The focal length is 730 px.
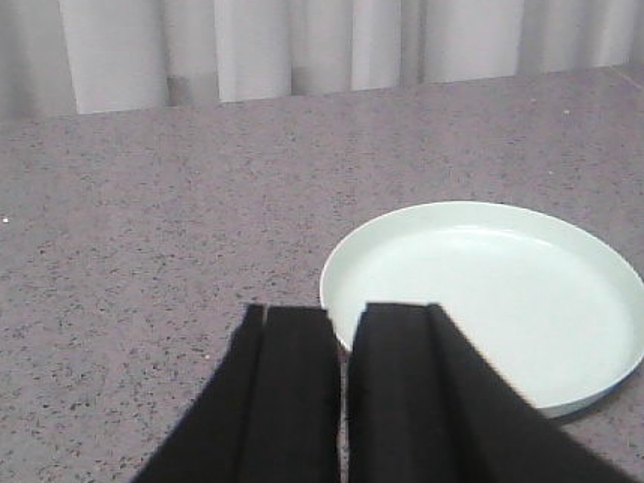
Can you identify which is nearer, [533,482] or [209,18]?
[533,482]

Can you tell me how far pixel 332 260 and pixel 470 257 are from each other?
91mm

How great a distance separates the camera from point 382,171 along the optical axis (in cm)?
57.7

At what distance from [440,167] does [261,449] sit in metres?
0.512

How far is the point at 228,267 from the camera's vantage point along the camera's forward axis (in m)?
0.476

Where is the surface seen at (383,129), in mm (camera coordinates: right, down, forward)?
(54, -98, 638)

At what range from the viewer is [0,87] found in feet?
2.251

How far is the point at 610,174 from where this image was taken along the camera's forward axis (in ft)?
1.839

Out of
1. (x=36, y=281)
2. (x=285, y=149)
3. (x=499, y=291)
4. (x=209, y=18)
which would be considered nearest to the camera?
(x=499, y=291)

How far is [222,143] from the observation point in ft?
2.048

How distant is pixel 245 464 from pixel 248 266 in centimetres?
39.8

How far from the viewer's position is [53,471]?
1.154 ft

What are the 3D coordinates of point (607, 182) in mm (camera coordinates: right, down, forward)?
(216, -45, 552)

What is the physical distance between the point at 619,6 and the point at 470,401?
743 millimetres

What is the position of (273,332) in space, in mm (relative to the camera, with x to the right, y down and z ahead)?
(-7, 13, 107)

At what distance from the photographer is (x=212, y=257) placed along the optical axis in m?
0.486

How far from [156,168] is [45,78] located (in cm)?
19.4

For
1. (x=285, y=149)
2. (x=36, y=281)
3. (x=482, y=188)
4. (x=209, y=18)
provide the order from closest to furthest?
(x=36, y=281) → (x=482, y=188) → (x=285, y=149) → (x=209, y=18)

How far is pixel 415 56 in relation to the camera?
745 mm

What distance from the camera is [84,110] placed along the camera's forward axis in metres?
0.683

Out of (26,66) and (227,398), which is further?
(26,66)

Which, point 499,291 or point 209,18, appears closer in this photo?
point 499,291
